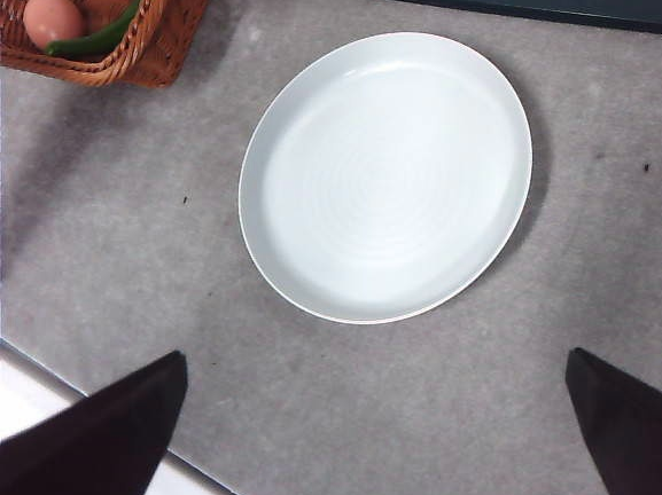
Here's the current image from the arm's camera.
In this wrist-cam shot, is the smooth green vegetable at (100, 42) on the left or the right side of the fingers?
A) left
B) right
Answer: A) left
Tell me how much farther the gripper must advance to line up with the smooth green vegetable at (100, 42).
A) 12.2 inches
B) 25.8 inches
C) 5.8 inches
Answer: A) 12.2 inches
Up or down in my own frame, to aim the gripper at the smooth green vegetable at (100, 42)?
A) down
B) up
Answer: B) up
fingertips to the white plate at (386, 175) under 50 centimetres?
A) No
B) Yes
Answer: B) Yes
